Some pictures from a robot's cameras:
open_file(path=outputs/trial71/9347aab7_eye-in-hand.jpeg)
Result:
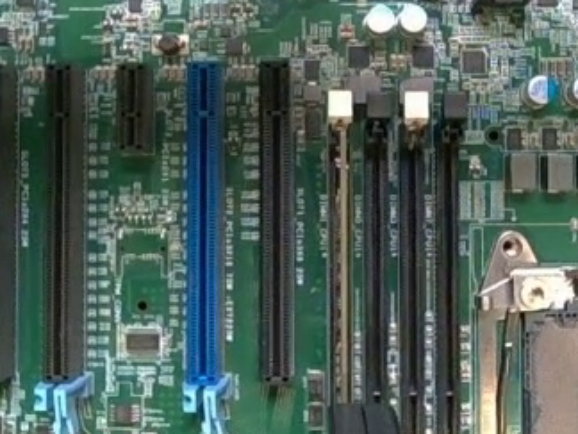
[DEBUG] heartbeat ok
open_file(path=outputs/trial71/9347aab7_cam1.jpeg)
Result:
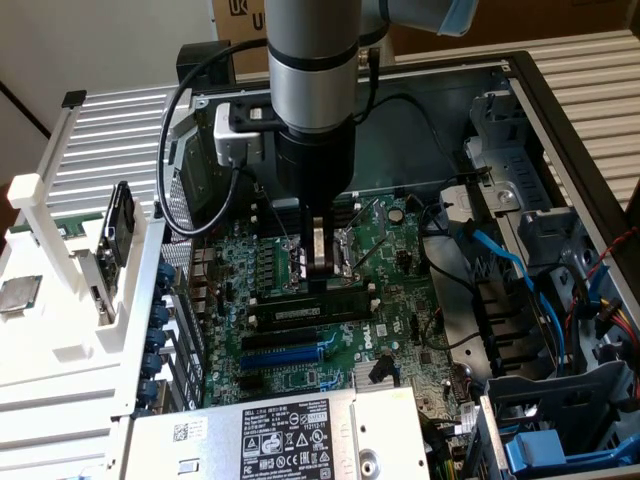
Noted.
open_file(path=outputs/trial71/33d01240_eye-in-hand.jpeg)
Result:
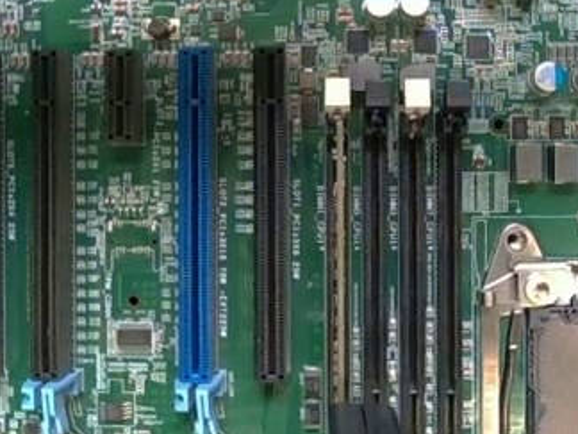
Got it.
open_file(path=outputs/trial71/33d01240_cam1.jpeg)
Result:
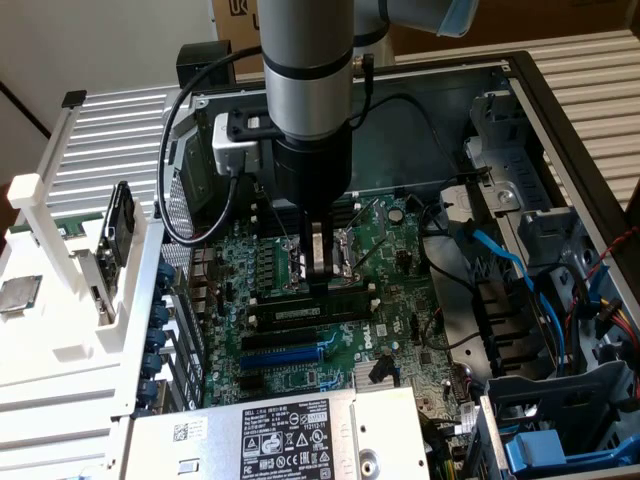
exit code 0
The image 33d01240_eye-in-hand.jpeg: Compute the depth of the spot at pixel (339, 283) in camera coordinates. 19.8 cm
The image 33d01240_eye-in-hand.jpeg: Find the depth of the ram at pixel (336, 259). 19.8 cm
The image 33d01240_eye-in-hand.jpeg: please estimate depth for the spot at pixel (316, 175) 19.8 cm
